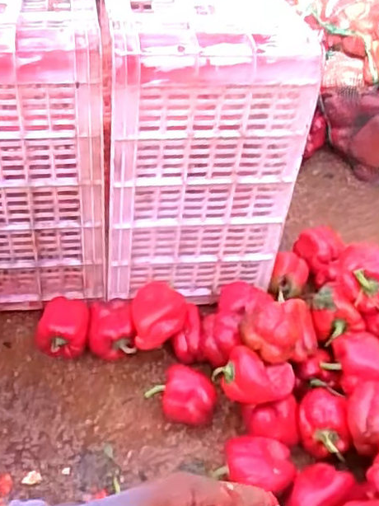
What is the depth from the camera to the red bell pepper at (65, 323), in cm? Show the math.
Edges: (63, 297), (63, 358)
True size across the line of sight ≈ 10.3 cm
Apparent size = 358 - 297 = 61 px
Focal length ≈ 570 px
Distance from the camera = focal length × true size / apparent size = 570 × 10.3 / 61 = 96.2 cm
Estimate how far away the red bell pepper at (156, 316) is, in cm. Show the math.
Edges: (153, 281), (153, 350)
True size across the line of sight ≈ 11.2 cm
Apparent size = 350 - 281 = 69 px
Distance from the camera = focal length × true size / apparent size = 570 × 11.2 / 69 = 92.5 cm
